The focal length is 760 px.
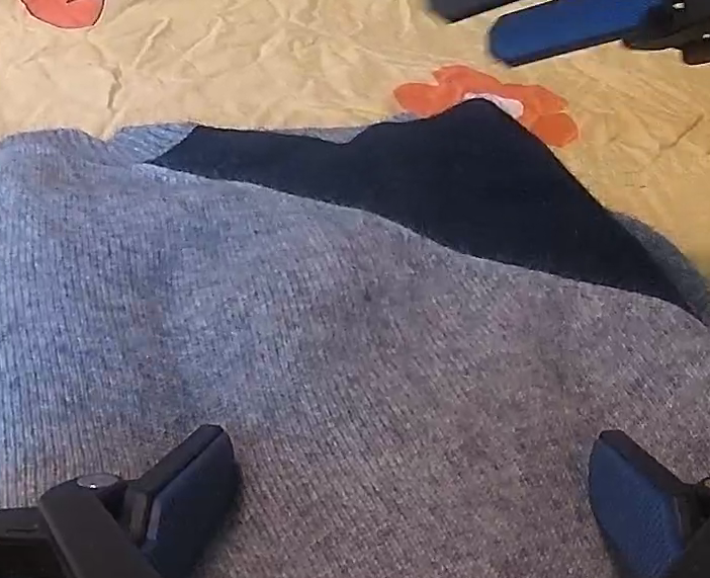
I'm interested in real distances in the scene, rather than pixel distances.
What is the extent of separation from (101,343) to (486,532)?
8.7 centimetres

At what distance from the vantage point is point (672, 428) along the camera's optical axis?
0.478 ft

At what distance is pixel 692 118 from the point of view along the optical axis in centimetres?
39.3

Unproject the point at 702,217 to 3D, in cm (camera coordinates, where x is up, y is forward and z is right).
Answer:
(3.1, 30.5, 15.1)

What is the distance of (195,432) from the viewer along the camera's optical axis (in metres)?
0.128

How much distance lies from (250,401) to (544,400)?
0.061m

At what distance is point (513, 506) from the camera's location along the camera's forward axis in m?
0.133

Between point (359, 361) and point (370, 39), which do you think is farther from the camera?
point (370, 39)

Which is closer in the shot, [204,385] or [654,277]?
[204,385]

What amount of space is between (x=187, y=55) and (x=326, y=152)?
179 millimetres

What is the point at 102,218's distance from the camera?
0.654ft

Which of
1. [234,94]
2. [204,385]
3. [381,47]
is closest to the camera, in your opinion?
[204,385]

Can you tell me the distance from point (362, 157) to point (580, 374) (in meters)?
0.125

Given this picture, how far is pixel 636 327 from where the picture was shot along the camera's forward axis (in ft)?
0.577

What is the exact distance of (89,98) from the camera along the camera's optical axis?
0.351 meters

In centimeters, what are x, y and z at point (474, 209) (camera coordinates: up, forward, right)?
(2.4, 22.7, 3.6)

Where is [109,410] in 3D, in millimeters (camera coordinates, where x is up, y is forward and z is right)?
(-23, 137, -46)

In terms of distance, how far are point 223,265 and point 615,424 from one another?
10.1 cm

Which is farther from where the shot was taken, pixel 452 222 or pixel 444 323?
pixel 452 222

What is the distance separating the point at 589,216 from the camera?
8.84 inches

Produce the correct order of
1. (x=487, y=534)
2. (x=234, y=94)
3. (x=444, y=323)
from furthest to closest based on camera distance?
(x=234, y=94) > (x=444, y=323) > (x=487, y=534)

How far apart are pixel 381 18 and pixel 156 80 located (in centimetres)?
17.3

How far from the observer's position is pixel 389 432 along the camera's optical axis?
14.7 centimetres
